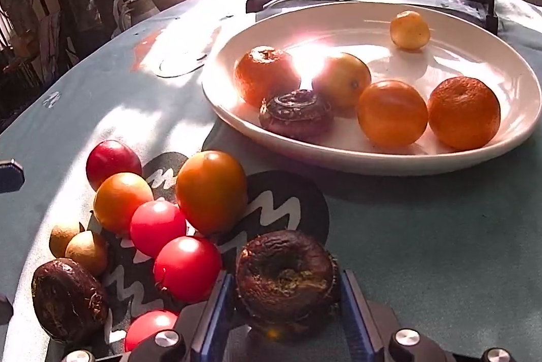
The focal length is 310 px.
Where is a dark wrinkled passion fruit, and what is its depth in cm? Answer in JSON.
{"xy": [285, 272], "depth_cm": 11.3}
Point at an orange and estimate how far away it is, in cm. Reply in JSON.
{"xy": [464, 109], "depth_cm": 14.3}
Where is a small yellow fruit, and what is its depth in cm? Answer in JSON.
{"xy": [410, 33], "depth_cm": 23.6}
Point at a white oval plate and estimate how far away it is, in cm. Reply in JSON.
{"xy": [461, 49], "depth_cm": 23.8}
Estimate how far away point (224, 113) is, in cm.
16.8
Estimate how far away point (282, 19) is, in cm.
28.1
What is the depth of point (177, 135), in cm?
22.5
